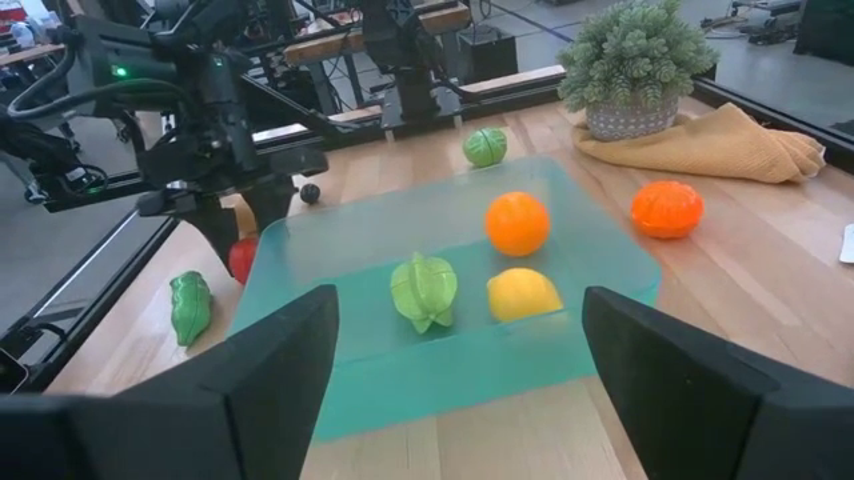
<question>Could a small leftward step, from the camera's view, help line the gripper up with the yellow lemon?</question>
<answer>no</answer>
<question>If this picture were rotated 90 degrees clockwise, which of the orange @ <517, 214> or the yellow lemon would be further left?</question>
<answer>the yellow lemon</answer>
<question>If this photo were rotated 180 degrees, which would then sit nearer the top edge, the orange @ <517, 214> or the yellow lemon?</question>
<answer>the yellow lemon</answer>
